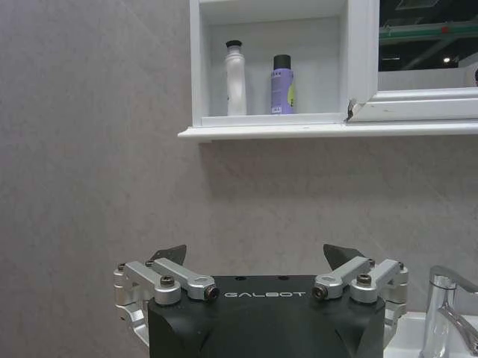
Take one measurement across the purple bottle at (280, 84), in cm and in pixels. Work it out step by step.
True size ~ 4.2 cm
Edges: (271, 84), (293, 84)
Size in the image = 293 - 271 = 22 px
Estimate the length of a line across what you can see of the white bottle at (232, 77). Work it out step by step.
True size ~ 3.5 cm
Edges: (226, 78), (244, 77)
Size in the image = sqrt((244 - 226)**2 + (78 - 77)**2) = 18 px
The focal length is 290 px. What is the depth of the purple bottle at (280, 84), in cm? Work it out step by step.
Depth = focal length * true size / size in the image = 290 * 4.2 / 22 = 55.4 cm
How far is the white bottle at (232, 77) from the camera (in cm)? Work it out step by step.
Depth = focal length * true size / size in the image = 290 * 3.5 / 18 = 56.4 cm
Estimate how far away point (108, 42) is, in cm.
67.0
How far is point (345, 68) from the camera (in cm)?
51.9
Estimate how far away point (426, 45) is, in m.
0.50
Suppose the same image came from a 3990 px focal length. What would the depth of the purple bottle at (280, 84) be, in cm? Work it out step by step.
Depth = focal length * true size / size in the image = 3990 * 4.2 / 22 = 761.7 cm
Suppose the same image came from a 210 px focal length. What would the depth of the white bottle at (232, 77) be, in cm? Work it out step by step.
Depth = focal length * true size / size in the image = 210 * 3.5 / 18 = 40.8 cm
